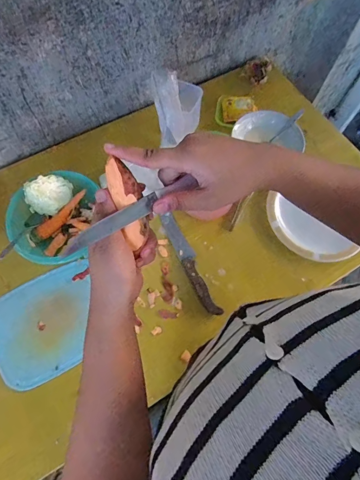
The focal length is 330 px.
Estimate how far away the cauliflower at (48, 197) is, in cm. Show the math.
Opposite edges: (23, 195), (73, 195)
True size: about 10.3 cm
Apparent size = 73 - 23 = 50 px
Distance from the camera = focal length * true size / apparent size = 330 * 10.3 / 50 = 68.0 cm
